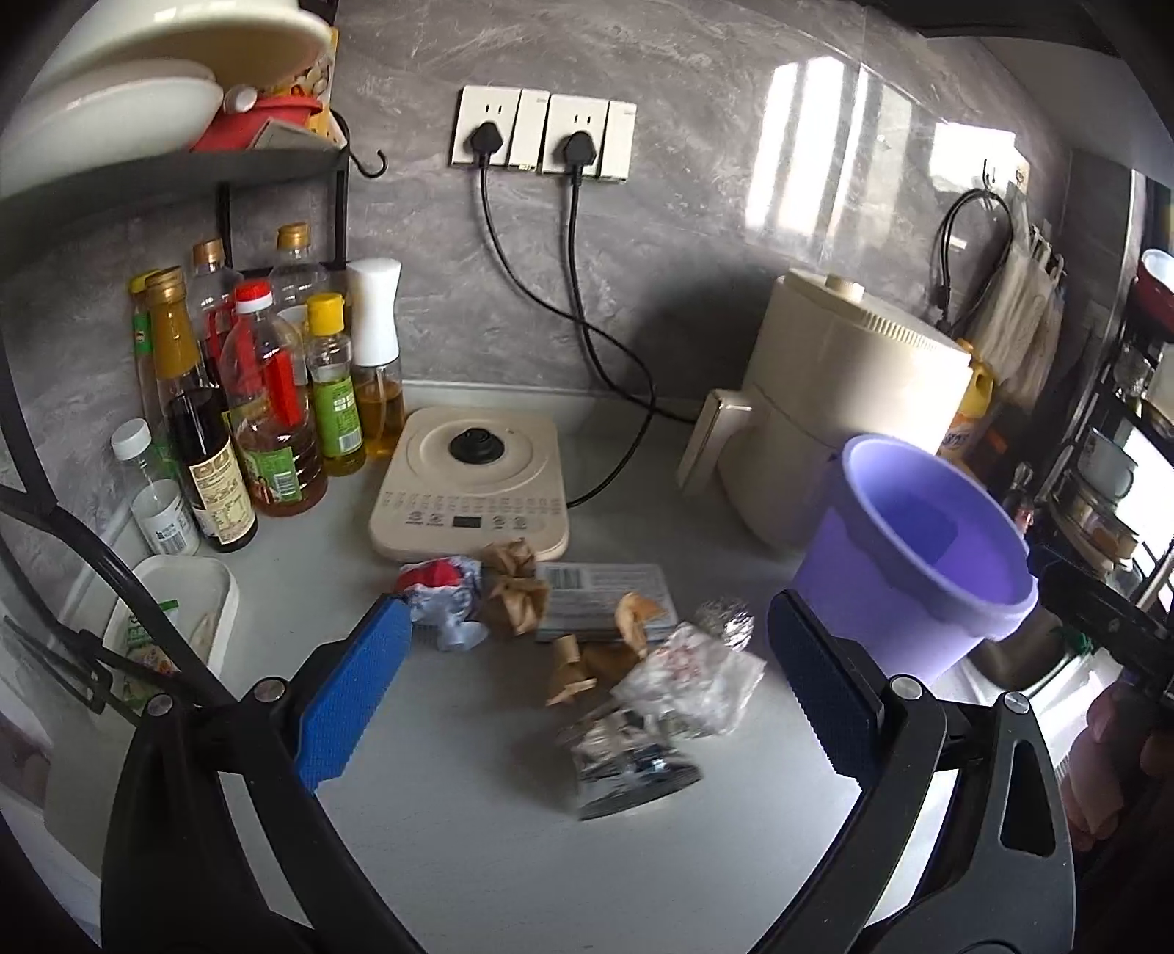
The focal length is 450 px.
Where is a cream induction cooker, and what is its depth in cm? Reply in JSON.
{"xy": [470, 478], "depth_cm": 41.3}
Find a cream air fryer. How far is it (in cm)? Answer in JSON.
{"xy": [841, 365], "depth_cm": 31.7}
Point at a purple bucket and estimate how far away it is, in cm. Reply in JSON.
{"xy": [915, 564], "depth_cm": 19.2}
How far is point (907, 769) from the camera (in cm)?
4.4
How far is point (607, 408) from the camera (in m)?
0.539
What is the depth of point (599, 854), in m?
0.193
